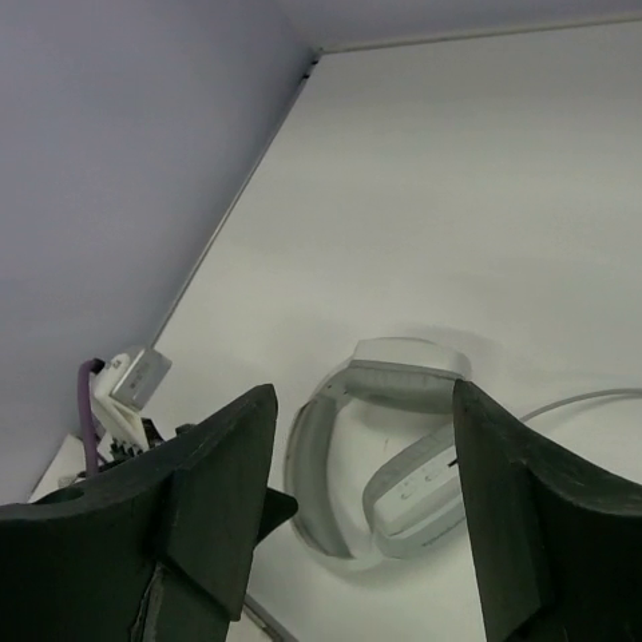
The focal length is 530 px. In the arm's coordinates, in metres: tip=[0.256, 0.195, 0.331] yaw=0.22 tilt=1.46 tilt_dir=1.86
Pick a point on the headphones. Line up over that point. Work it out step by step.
Headphones: at (411, 498)
Spot straight below the gripper: (596, 550)
Offset right in the image ≈ -0.098 m
Offset up in the image ≈ 0.030 m
Image right, in the arm's axes = (cos(yaw), sin(yaw)) = (cos(0.22), sin(0.22)) = (0.976, 0.218)
Image up, in the arm's axes = (-sin(yaw), cos(yaw)) = (-0.218, 0.976)
Move = offset right * image right + offset up * image up = -0.098 * (0.976, 0.218) + 0.030 * (-0.218, 0.976) = (-0.102, 0.008) m
Goal = tip + move = (0.256, 0.195) + (-0.102, 0.008) = (0.154, 0.203) m
Length of the move = sqrt((-0.102)^2 + 0.008^2) = 0.102 m
Already lined up (within 0.02 m)? 0.102 >= 0.02, so no
